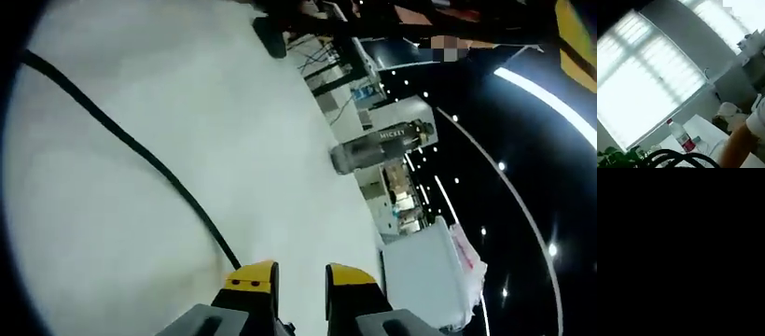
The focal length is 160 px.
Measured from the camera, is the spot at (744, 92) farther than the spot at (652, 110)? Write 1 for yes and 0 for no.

0

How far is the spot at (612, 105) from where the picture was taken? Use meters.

About 2.49 meters.

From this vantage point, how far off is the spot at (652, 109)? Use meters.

About 2.51 meters.

